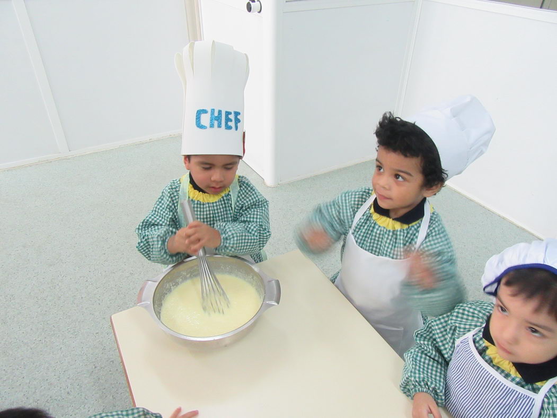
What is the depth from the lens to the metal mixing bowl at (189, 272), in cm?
68.6
